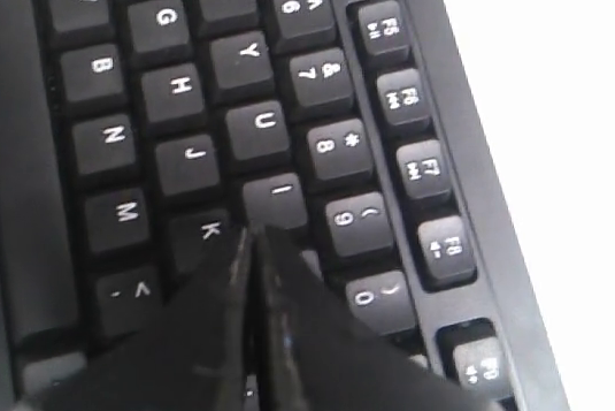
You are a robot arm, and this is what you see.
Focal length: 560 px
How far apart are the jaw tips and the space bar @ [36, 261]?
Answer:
5.4 centimetres.
